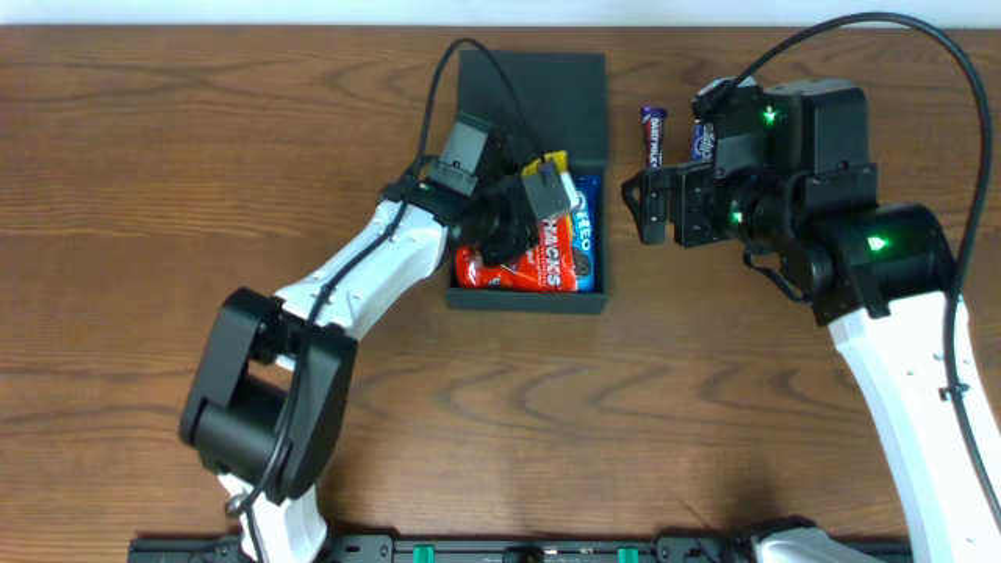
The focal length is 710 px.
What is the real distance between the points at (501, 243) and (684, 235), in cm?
25.9
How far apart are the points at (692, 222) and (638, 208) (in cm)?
6.5
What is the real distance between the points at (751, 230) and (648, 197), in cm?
8.6
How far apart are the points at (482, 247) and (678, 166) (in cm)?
28.8
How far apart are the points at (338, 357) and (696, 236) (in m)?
0.311
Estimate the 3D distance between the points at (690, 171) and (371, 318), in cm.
27.8
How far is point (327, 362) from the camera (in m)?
0.457
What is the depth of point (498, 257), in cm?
80.1
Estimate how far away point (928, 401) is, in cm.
40.5
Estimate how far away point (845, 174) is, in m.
0.469
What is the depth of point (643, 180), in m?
0.592
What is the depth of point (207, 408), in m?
0.481
